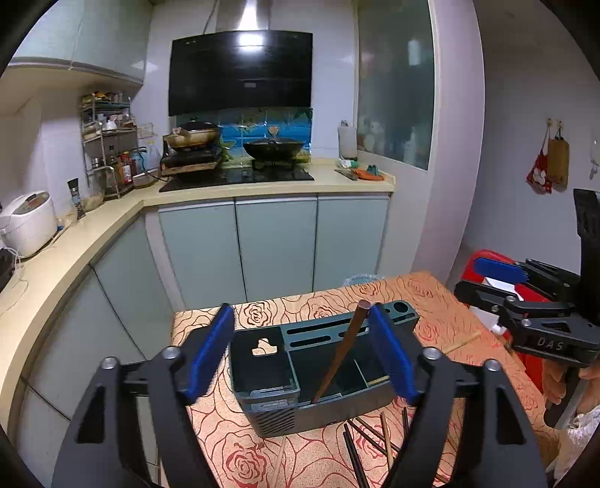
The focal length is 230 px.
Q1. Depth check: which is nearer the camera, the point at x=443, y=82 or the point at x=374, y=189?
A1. It's the point at x=443, y=82.

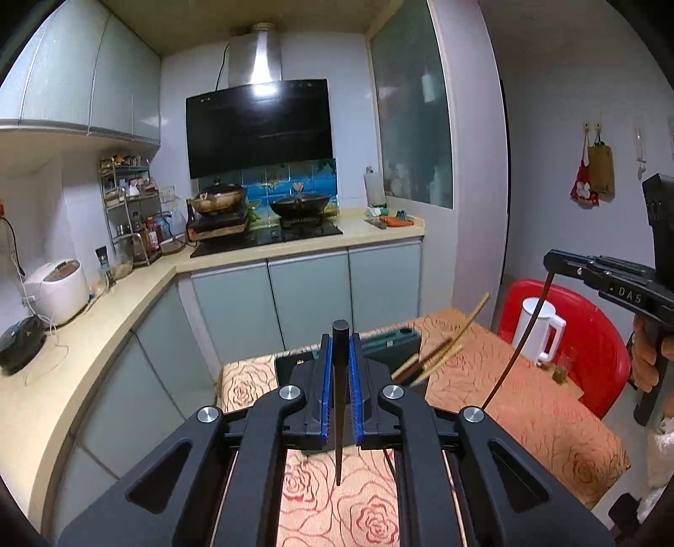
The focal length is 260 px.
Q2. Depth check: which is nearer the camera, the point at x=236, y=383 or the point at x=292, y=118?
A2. It's the point at x=236, y=383.

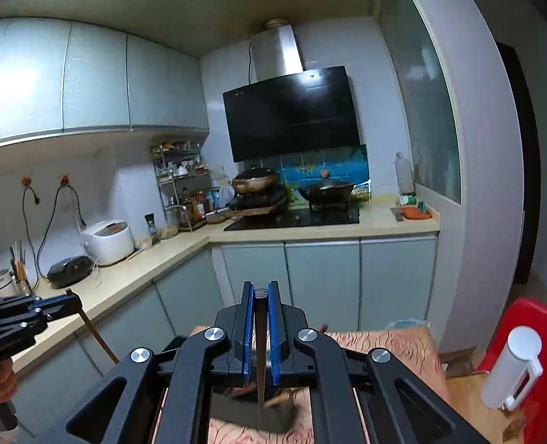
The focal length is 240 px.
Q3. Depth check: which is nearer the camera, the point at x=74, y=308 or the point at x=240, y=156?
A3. It's the point at x=74, y=308.

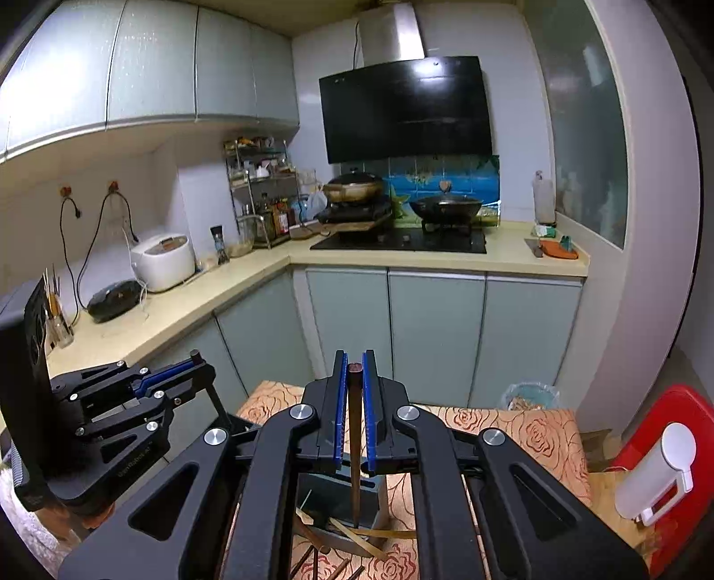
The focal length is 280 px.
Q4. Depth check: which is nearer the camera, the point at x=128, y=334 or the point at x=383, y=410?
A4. It's the point at x=383, y=410.

